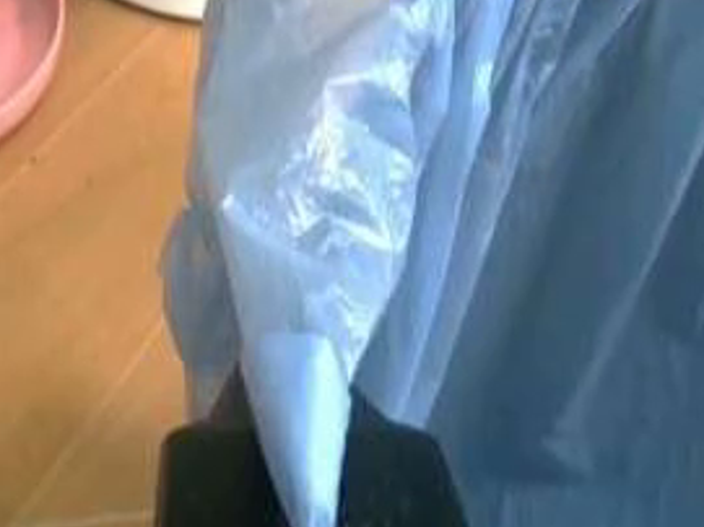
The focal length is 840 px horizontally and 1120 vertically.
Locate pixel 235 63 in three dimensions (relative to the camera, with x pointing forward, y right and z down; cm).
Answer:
(11.5, -1.6, -2.0)

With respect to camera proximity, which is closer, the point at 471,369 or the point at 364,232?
the point at 364,232

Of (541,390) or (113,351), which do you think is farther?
(113,351)

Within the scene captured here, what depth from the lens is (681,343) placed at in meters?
0.235

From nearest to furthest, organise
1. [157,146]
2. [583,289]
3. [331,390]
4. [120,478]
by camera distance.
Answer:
[331,390] < [583,289] < [120,478] < [157,146]

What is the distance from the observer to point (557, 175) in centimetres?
20.7

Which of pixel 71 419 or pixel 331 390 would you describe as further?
pixel 71 419

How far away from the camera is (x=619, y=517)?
257 millimetres

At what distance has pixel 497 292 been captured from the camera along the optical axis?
0.219m

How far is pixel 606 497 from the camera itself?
256mm

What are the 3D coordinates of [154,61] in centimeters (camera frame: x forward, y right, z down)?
(65.9, -15.4, -11.7)

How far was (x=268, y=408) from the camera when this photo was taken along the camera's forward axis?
94mm

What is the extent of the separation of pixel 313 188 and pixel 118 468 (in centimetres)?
41.1

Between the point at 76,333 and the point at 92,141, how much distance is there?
0.131 m

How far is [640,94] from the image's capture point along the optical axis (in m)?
0.198

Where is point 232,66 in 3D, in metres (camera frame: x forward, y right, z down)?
(0.115, -0.016, -0.020)

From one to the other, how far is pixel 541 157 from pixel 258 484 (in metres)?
0.118

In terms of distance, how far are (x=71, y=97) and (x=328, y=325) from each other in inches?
22.48

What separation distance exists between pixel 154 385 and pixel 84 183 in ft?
0.453

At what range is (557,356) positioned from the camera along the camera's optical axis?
0.236m

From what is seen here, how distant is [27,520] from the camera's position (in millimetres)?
449

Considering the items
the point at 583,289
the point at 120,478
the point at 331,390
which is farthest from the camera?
the point at 120,478

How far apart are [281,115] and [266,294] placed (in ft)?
0.061
